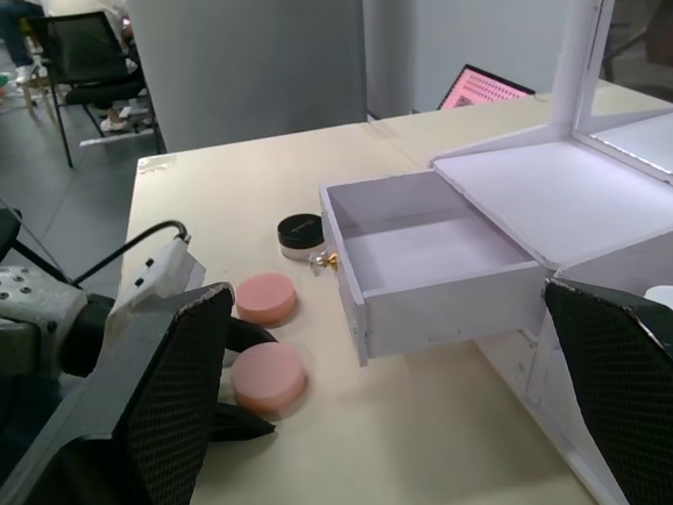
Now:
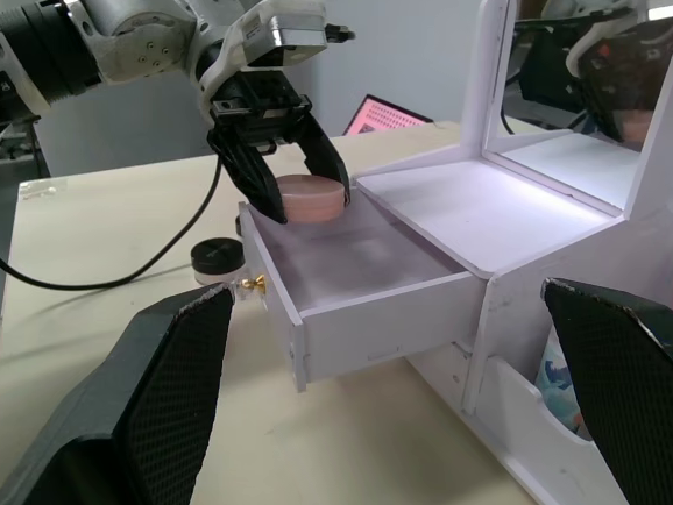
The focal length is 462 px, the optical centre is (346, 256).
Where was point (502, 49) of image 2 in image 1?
[600, 19]
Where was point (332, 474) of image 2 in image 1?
[392, 444]
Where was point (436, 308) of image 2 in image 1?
[499, 297]
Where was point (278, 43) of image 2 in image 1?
moved
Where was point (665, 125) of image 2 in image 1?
out of view
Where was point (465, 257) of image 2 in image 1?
[533, 246]
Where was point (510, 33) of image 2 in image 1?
[612, 0]
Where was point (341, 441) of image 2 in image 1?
[404, 415]
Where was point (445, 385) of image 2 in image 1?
[511, 372]
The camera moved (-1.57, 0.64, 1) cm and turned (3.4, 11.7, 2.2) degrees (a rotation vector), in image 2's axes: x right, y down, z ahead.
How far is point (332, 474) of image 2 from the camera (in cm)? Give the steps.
In image 1: (392, 444)
Lens distortion: small
With the camera's turn undone = (392, 444) rotated by (-3.4, -11.7, -2.2) degrees = (305, 476)
Disparity in x = 305 − 332 = -27 px
Pixels from centre = 305 − 346 = -41 px
Depth = (focal length × move right − pixels from centre × move ahead) / disparity = (462 × (-1.57) − (-41) × 1) / (-27) = (-725.34 − (-41)) / (-27) = -684.34 / (-27) = 25.3 cm
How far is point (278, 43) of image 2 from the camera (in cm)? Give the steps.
In image 1: it moved, so can't triangulate
Depth ≈ 23.0 cm
